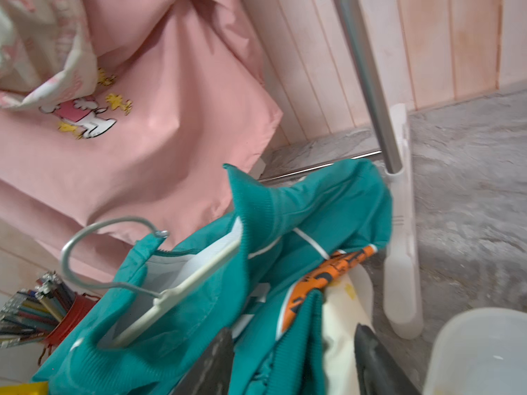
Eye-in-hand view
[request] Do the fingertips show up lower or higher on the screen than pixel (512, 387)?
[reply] Higher
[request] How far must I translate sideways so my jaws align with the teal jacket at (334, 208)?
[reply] Right by 3.2 cm
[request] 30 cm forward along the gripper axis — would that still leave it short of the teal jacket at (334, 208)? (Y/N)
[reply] N
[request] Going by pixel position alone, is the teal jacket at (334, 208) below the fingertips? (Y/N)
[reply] N
